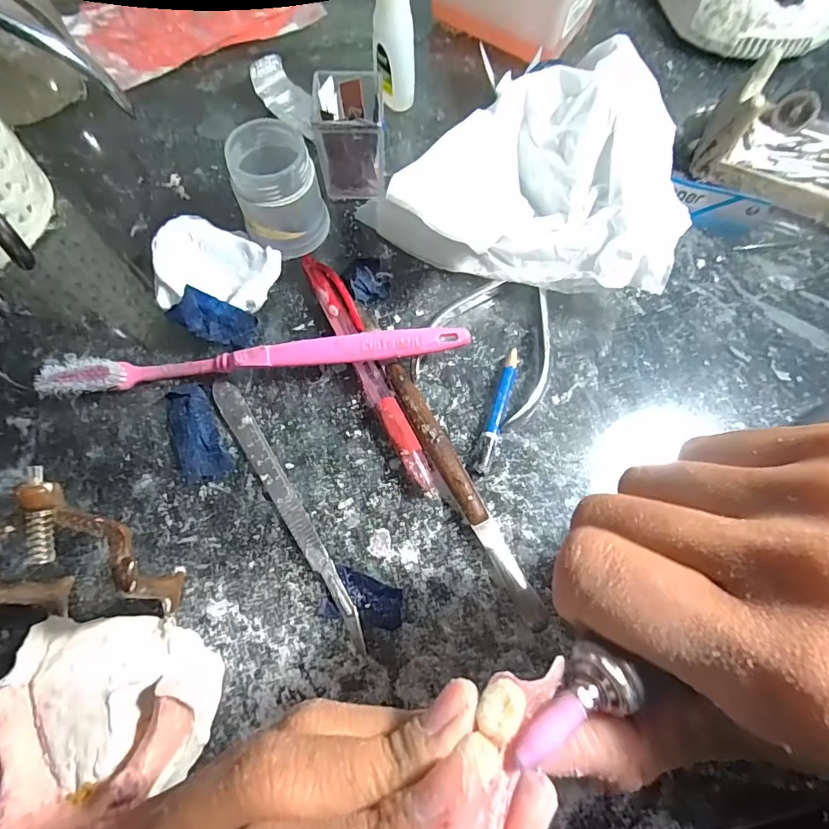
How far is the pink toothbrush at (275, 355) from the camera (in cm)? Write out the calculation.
Opposite edges: (35, 380), (470, 339)
Physical size across the line of sight ~ 20.7 cm
Apparent size = sqrt((470 - 35)**2 + (380 - 339)**2) = 437 px
Focal length ~ 490 px
Distance = focal length * physical size / apparent size = 490 * 20.7 / 437 = 23.2 cm
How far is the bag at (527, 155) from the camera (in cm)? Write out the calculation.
Opposite edges: (357, 214), (689, 214)
Physical size across the line of sight ~ 16.7 cm
Apparent size = 689 - 357 = 332 px
Distance = focal length * physical size / apparent size = 490 * 16.7 / 332 = 24.6 cm
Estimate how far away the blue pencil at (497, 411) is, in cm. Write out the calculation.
Opposite edges: (517, 351), (477, 473)
Physical size across the line of sight ~ 6.1 cm
Apparent size = sqrt((517 - 477)**2 + (473 - 351)**2) = 128 px
Distance = focal length * physical size / apparent size = 490 * 6.1 / 128 = 23.4 cm
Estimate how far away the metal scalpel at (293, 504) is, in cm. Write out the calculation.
Opposite edges: (217, 379), (363, 637)
Physical size across the line of sight ~ 13.2 cm
Apparent size = sqrt((363 - 217)**2 + (637 - 379)**2) = 296 px
Distance = focal length * physical size / apparent size = 490 * 13.2 / 296 = 21.9 cm
